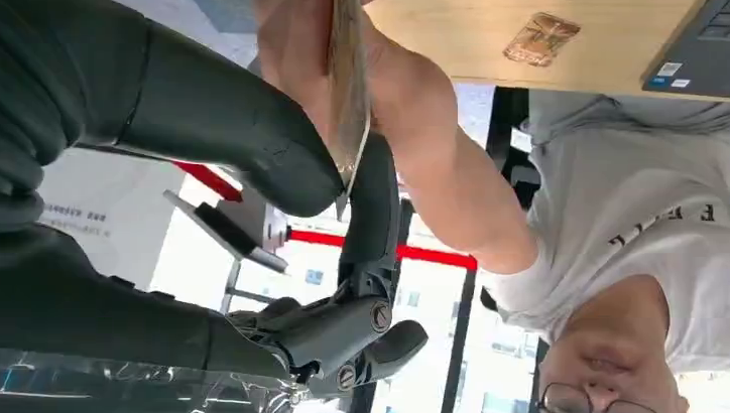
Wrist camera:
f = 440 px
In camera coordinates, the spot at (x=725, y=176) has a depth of 79.8 cm.
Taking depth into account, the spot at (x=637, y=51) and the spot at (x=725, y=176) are 44.1 cm apart.
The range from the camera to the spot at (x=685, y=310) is 63.7 cm.
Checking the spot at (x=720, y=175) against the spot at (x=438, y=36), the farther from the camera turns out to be the spot at (x=720, y=175).
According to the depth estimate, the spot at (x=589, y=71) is 57.5 cm from the camera.
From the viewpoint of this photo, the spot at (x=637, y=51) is 52.5 cm away.
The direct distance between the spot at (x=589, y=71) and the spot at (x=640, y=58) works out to 5.7 cm.
